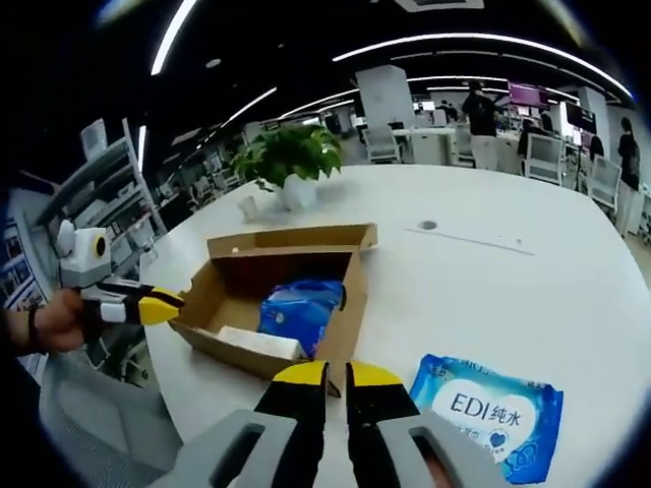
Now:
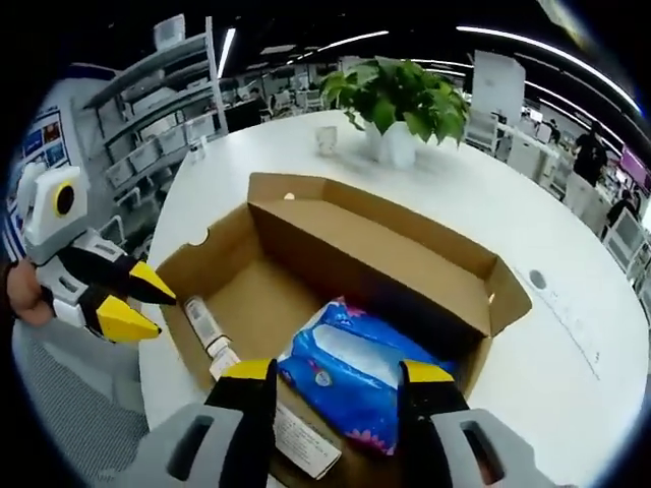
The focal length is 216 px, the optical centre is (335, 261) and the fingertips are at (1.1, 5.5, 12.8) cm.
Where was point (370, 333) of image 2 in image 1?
[298, 286]
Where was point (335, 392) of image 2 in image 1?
[289, 321]
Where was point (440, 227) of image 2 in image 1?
[333, 226]
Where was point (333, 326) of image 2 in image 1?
[278, 291]
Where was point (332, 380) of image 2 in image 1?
[284, 315]
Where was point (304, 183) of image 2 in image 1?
[242, 238]
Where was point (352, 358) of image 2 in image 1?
[291, 298]
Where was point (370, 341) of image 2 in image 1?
[299, 288]
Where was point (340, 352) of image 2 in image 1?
[284, 298]
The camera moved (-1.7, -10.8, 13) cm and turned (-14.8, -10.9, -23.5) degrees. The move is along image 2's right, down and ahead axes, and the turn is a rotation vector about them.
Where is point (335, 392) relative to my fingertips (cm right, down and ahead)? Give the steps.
In image 1: (289, 321)
Lens distortion: too large to triangulate
Depth by eye: about 13.7 cm
Right of the camera: about 0.0 cm
Down from the camera: about 9.7 cm
From the fingertips = (right, down, depth) - fingertips = (0.0, 9.7, 13.7) - (1.1, 5.5, 12.8) = (-1.1, 4.2, 0.9) cm
Between the fingers? no
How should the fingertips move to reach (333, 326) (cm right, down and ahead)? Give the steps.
In image 1: (278, 291)
Lens distortion: small
With the camera's turn undone = (278, 291) rotated by (14.8, 10.9, 23.5) degrees = (323, 220)
Parallax in y = 220 - 326 = -106 px
Pixels from centre = 220 - 261 = -41 px
Depth = (focal length * move down - pixels from centre * move ahead) / parallax = (216 * (-10.8) - (-41) * 13) / (-106) = (-2332.8 - (-533)) / (-106) = -1799.8 / (-106) = 17.0 cm
Right of the camera: about -0.2 cm
Down from the camera: about 5.3 cm
From the fingertips = (right, down, depth) - fingertips = (-0.2, 5.3, 17.0) - (1.1, 5.5, 12.8) = (-1.3, -0.2, 4.2) cm
Between the fingers? no
